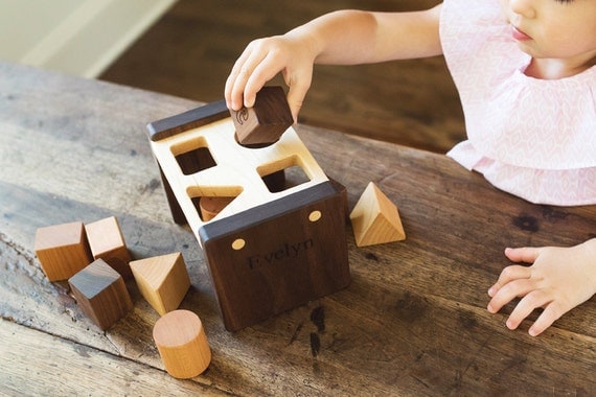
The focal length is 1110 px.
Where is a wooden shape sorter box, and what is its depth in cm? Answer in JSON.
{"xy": [254, 214], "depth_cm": 88.1}
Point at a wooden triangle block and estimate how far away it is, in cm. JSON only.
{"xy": [375, 218], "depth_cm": 97.1}
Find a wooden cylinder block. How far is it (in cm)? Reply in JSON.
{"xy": [182, 344], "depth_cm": 88.0}
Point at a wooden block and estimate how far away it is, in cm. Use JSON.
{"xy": [100, 294], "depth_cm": 91.6}
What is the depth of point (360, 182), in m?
1.043
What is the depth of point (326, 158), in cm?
106.9
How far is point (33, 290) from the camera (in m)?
0.976
